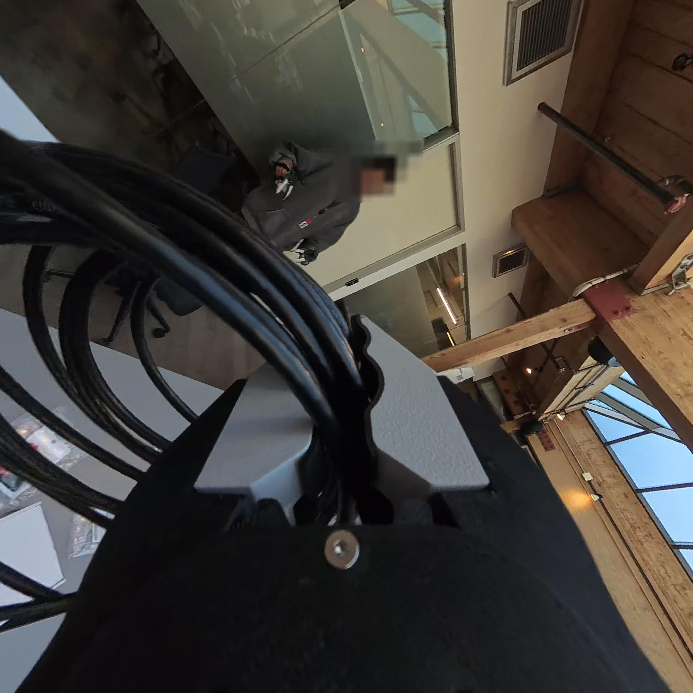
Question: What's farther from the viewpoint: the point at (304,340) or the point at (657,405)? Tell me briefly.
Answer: Looks like the point at (657,405).

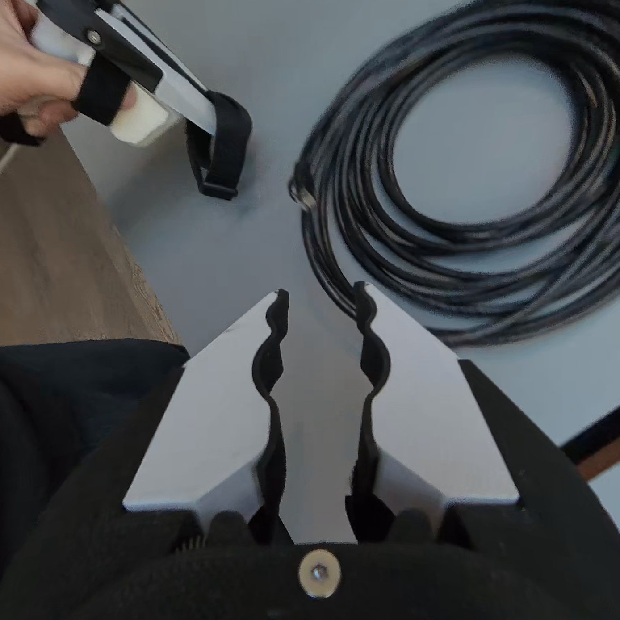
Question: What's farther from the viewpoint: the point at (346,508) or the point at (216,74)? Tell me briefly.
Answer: Looks like the point at (216,74).

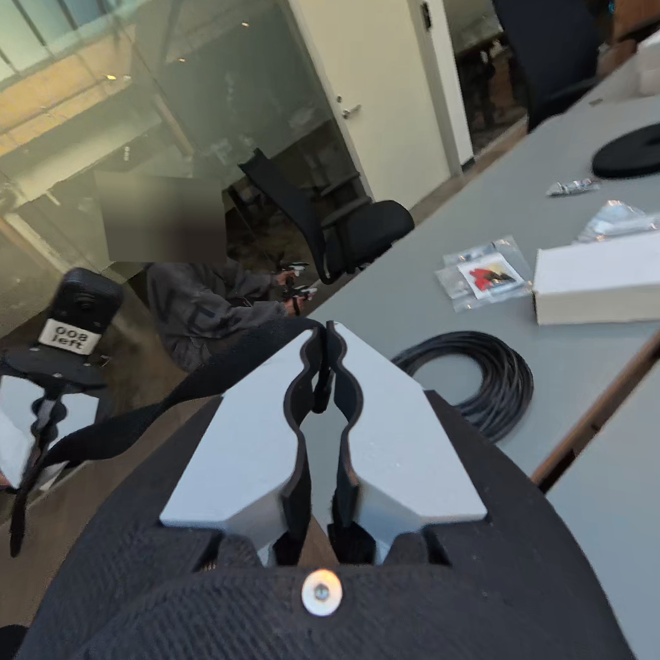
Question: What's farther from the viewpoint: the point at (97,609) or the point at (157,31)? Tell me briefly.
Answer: Looks like the point at (157,31).

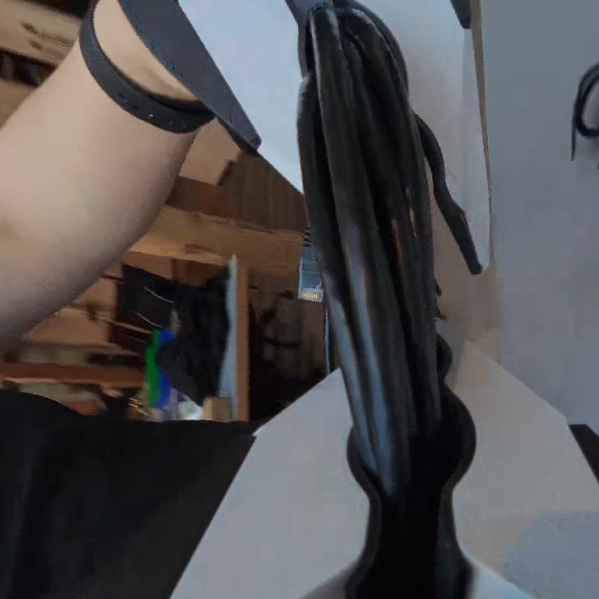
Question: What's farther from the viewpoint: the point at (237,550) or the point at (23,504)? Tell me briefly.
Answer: Looks like the point at (23,504).

